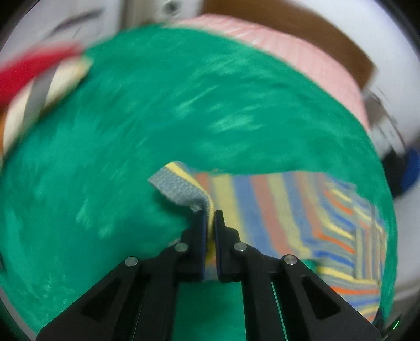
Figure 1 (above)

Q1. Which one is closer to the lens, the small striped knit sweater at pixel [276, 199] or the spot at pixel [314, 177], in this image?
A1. the small striped knit sweater at pixel [276, 199]

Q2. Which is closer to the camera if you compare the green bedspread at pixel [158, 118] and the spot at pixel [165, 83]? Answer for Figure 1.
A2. the green bedspread at pixel [158, 118]

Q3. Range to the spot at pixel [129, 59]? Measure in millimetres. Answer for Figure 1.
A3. 291 mm

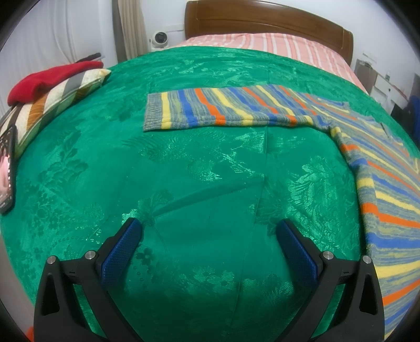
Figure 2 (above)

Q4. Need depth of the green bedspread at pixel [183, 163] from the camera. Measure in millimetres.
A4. 128 mm

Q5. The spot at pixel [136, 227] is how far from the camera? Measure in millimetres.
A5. 87 mm

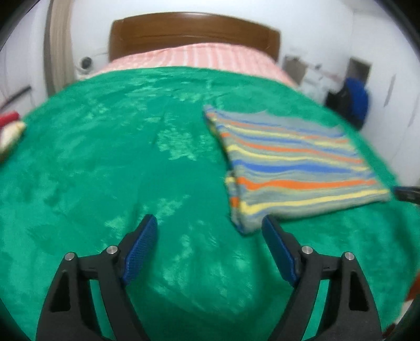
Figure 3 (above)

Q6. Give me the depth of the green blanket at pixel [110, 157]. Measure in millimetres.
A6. 192 mm

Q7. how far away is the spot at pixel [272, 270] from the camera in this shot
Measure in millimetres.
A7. 115 mm

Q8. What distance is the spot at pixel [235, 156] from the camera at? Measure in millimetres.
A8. 202 mm

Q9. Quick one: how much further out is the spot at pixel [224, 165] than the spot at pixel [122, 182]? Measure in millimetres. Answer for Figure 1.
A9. 45 mm

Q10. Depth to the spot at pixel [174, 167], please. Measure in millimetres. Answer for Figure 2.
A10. 125 mm

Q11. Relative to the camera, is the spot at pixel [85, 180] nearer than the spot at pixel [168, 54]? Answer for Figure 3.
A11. yes

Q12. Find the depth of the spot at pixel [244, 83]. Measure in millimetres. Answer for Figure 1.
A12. 339 mm

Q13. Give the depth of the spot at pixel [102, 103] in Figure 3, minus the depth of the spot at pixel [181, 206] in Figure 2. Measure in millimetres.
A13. 222 mm

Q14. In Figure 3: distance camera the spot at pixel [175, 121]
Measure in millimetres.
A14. 270 mm

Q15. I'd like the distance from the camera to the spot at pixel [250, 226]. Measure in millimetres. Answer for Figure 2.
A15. 94 mm

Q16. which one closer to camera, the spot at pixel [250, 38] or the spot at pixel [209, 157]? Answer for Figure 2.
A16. the spot at pixel [209, 157]

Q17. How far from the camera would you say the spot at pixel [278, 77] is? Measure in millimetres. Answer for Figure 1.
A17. 445 mm

